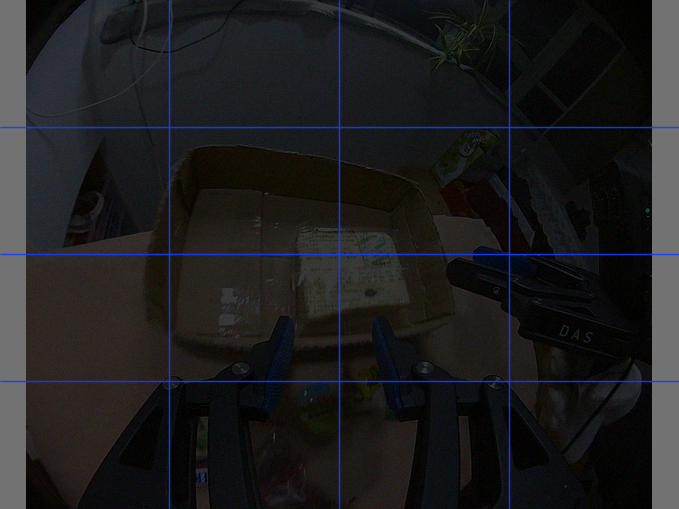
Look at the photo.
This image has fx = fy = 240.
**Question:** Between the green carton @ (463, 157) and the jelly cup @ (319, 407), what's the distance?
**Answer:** It comes to 86.8 centimeters.

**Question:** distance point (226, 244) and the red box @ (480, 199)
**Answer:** That's roughly 79.8 centimeters.

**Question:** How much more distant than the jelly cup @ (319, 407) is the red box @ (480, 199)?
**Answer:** I'd say 52.9 centimeters.

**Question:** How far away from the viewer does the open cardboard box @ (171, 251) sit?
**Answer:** 16.8 centimeters, roughly.

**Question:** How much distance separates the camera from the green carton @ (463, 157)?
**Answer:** Somewhere near 71.1 centimeters.

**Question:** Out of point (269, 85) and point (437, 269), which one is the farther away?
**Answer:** That's point (269, 85).

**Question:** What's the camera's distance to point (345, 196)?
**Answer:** The depth is 27.1 centimeters.

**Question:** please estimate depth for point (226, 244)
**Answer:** 20.9 centimeters.

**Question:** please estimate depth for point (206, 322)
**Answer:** Close to 17.6 centimeters.

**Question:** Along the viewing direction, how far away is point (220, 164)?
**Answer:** About 20.2 centimeters.

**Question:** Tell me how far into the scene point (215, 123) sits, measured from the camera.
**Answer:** I'd estimate 45.6 centimeters.

